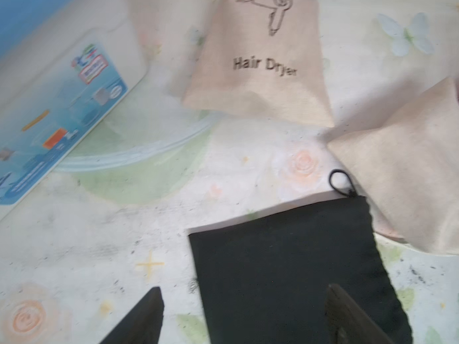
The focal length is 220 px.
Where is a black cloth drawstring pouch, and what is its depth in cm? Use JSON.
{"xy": [269, 263], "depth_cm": 29.1}
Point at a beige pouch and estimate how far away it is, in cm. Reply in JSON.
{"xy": [417, 164], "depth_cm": 27.1}
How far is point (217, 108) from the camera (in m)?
0.28
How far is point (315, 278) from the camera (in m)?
0.29
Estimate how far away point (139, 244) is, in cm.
27.8
